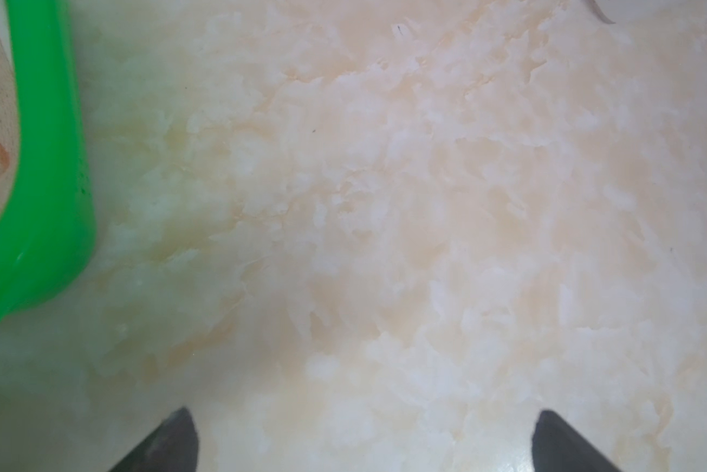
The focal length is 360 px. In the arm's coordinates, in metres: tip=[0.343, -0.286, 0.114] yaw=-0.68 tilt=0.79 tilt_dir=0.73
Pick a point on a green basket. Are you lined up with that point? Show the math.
Green basket: at (46, 124)
Where the gripper would land if lowered straight down: (325, 391)
Gap right in the image ≈ -0.096 m
Gap up in the image ≈ 0.082 m
Image right, in the arm's axes = (cos(yaw), sin(yaw)) = (cos(-0.68), sin(-0.68)) = (0.778, -0.629)
Image up, in the arm's axes = (-sin(yaw), cos(yaw)) = (0.629, 0.778)
Move = gap right × image right + gap up × image up = -0.096 × (0.778, -0.629) + 0.082 × (0.629, 0.778) = (-0.023, 0.124) m
Target = tip + move = (0.343, -0.286) + (-0.023, 0.124) = (0.320, -0.162) m
Distance to move = √((-0.023)² + 0.124²) = 0.126 m
Lined up (within 0.02 m)? 0.126 ≥ 0.02, so no
